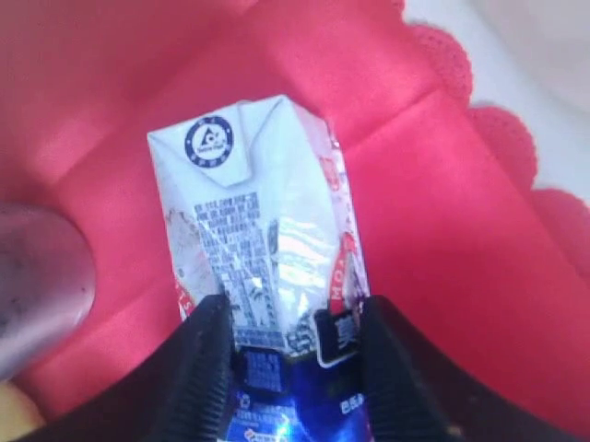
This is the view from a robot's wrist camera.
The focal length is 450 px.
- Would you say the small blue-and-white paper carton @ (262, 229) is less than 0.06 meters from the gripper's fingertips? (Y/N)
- Y
